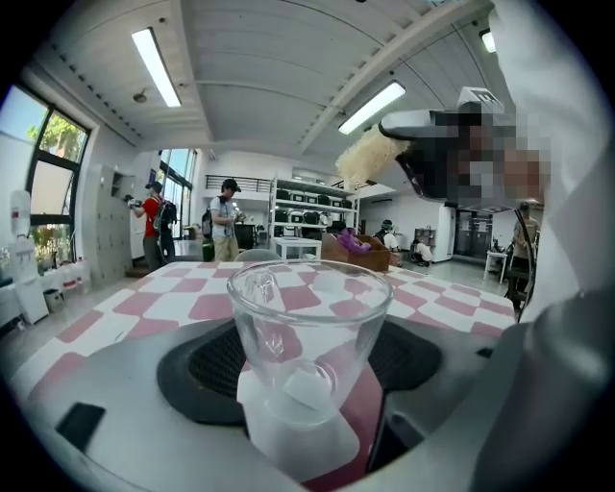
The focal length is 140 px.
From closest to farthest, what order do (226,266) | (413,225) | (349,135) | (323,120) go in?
(226,266)
(323,120)
(349,135)
(413,225)

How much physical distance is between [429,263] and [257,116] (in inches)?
254.71

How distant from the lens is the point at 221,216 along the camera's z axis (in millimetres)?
1804

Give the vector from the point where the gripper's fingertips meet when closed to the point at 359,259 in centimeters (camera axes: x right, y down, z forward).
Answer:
(14.5, -1.0, 30.5)

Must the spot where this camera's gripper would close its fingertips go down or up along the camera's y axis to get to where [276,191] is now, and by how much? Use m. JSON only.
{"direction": "up", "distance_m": 1.049}

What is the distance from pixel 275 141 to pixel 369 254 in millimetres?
3514

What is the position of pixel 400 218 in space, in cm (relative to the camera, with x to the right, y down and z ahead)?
(387.6, -113.1, 546.8)

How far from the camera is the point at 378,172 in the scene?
0.136 m

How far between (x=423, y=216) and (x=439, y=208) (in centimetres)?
70.5

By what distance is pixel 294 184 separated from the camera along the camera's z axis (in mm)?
2802

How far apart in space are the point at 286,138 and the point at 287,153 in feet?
1.071

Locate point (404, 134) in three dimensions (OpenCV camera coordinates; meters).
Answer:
(0.101, -0.118, 0.114)

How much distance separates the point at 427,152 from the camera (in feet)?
0.406

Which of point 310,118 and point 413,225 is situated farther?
point 413,225

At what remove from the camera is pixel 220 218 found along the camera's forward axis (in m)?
1.771

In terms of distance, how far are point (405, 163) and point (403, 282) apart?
312mm

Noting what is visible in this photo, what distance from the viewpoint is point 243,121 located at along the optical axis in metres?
2.085

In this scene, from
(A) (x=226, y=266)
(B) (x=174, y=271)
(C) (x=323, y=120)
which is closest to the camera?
(B) (x=174, y=271)

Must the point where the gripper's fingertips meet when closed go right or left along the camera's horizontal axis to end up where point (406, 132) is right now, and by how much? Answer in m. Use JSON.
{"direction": "right", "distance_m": 0.095}

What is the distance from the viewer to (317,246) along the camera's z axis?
2.065 meters

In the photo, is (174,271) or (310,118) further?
(310,118)

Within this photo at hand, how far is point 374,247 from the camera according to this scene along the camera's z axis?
0.517 m

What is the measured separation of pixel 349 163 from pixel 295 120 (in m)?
2.990

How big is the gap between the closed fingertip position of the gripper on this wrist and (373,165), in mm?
149

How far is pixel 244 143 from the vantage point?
2596 millimetres

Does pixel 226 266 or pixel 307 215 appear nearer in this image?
pixel 226 266

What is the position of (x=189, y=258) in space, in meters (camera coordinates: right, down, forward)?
(-2.405, 0.278, 2.452)
